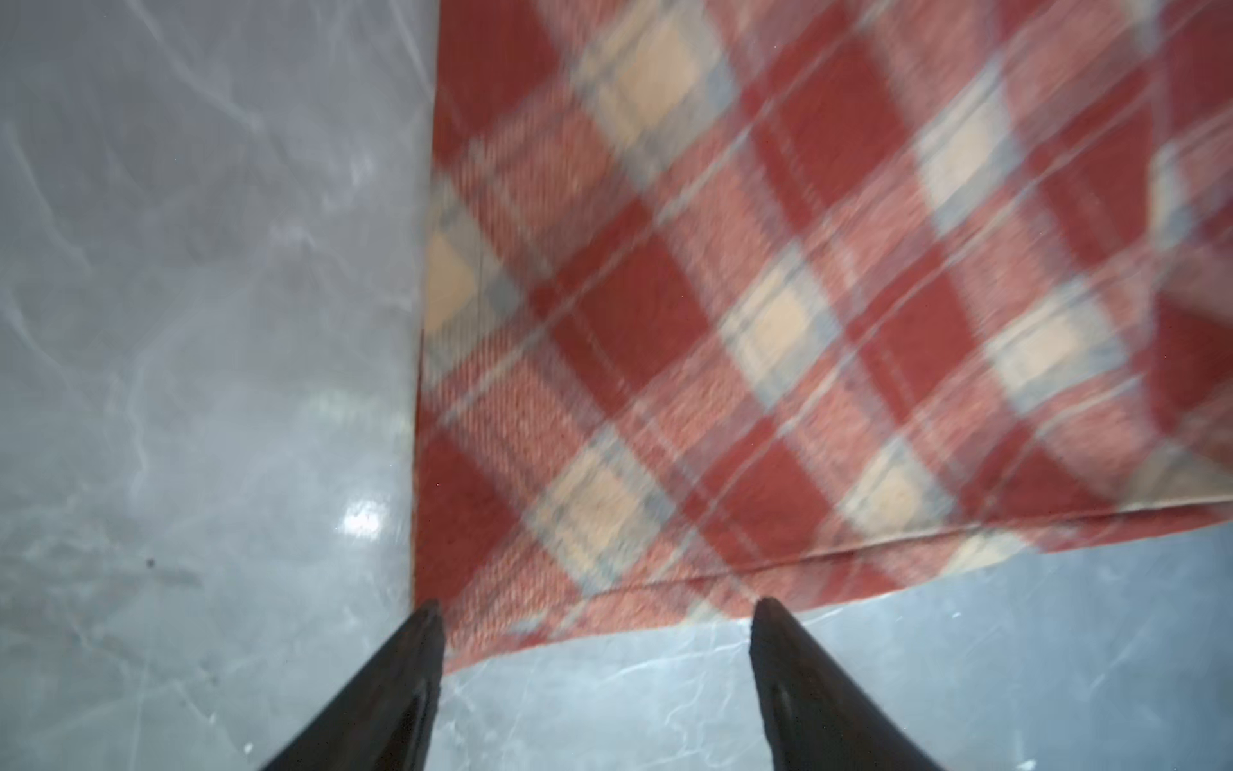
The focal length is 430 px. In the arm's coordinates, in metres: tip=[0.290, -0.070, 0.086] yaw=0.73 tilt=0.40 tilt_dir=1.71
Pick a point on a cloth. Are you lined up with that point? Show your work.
Cloth: at (828, 327)
Spot straight below the gripper: (554, 500)
Offset right in the image: about 0.109 m
Offset up in the image: about 0.058 m
Image right, in the arm's axes = (cos(yaw), sin(yaw)) = (cos(0.73), sin(0.73)) = (0.745, 0.667)
Image up, in the arm's axes = (-sin(yaw), cos(yaw)) = (-0.667, 0.745)
Move = offset right * image right + offset up * image up = 0.109 * (0.745, 0.667) + 0.058 * (-0.667, 0.745) = (0.043, 0.116) m
New position = tip + move = (0.290, -0.070) + (0.043, 0.116) = (0.333, 0.046) m
Length of the move = sqrt(0.043^2 + 0.116^2) = 0.124 m
Lined up (within 0.02 m)? 0.124 >= 0.02, so no
